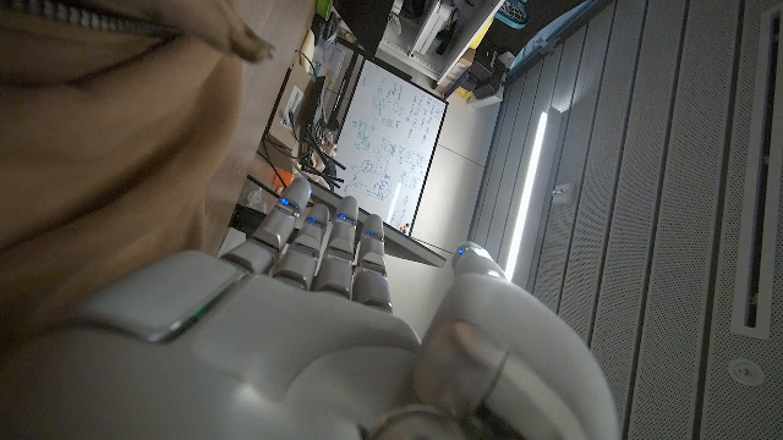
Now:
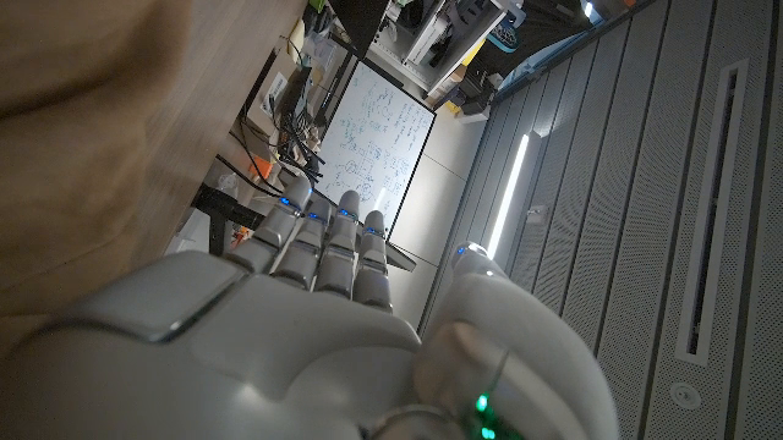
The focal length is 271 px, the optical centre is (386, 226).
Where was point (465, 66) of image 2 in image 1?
[474, 49]
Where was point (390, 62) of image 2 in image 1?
[397, 56]
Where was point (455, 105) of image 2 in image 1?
[466, 91]
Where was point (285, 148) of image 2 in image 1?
[306, 158]
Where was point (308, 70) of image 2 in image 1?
[322, 79]
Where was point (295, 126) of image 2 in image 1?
[314, 135]
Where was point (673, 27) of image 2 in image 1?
out of view
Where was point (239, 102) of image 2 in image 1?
[263, 122]
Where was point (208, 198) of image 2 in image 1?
[240, 216]
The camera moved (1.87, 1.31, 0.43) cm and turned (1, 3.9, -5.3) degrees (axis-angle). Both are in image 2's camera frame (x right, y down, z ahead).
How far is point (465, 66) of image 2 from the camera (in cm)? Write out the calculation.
Match in image 1: (474, 49)
Lens distortion: small, but non-square pixels can throw off triangulation
Estimated depth: about 213.6 cm
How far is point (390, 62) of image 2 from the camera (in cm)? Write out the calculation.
Match in image 1: (397, 56)
Lens distortion: small, but non-square pixels can throw off triangulation
Estimated depth: about 228.8 cm
